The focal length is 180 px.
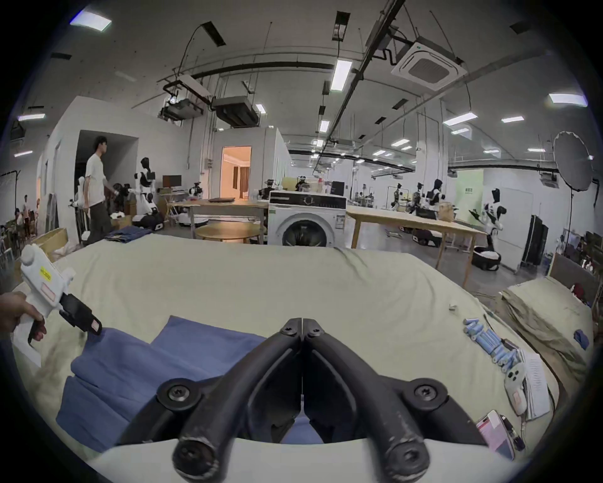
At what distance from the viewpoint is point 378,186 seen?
7.348 meters

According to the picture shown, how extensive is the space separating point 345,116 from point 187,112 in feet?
23.997

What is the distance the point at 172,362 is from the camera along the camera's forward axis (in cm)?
20.9

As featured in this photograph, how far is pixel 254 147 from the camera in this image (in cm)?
562.3

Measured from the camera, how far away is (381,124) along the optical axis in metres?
7.712

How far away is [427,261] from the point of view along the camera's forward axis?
98.94 inches

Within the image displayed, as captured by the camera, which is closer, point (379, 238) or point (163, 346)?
point (163, 346)

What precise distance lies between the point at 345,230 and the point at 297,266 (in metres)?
0.881

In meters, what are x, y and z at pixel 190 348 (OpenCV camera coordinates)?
(-0.204, 0.197, 0.250)

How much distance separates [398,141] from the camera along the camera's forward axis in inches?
242.48

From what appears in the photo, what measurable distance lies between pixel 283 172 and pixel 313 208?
7244 mm

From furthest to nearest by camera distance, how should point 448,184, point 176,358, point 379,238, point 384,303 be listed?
point 448,184 > point 379,238 > point 384,303 > point 176,358

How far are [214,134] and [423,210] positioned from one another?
6.804 meters

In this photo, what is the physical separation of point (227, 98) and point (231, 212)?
481.9cm

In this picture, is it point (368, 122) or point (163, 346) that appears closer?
point (163, 346)

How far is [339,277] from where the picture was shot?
24.42 inches

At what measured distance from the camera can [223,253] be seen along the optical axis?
0.764 meters

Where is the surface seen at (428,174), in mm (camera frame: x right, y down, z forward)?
(4492, -2382, 4983)

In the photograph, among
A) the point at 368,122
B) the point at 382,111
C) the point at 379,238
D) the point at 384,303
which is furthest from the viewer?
the point at 368,122

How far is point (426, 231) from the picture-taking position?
3.439 metres

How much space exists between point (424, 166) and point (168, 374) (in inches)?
285.09

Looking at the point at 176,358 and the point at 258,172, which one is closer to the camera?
the point at 176,358

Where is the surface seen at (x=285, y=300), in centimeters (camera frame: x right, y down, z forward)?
(-4.2, 16.0, 46.9)
